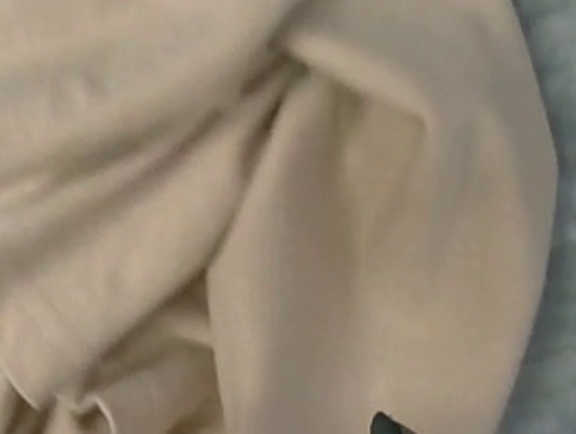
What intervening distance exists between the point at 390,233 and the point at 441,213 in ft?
0.052

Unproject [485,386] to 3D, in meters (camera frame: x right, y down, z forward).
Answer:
(0.050, 0.044, 0.226)

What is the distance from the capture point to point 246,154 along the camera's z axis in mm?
226

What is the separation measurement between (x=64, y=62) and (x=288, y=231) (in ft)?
0.228

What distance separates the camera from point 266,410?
21.1 centimetres

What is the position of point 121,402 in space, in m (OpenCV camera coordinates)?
(-0.043, 0.048, 0.218)

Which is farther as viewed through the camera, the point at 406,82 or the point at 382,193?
the point at 382,193

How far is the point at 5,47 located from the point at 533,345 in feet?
0.518

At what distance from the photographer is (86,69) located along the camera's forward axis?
0.212 m

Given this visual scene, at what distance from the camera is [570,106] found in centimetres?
23.7

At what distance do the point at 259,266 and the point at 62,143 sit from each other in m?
0.057

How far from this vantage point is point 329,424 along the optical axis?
22.3 centimetres

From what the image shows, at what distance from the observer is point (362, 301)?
0.233m

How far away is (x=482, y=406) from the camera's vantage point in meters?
0.225

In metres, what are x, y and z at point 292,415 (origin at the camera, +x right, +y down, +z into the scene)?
(0.001, 0.050, 0.215)

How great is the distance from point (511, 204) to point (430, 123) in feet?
0.098

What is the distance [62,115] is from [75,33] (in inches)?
0.89

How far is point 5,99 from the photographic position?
21.1cm

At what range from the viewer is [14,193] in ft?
0.725
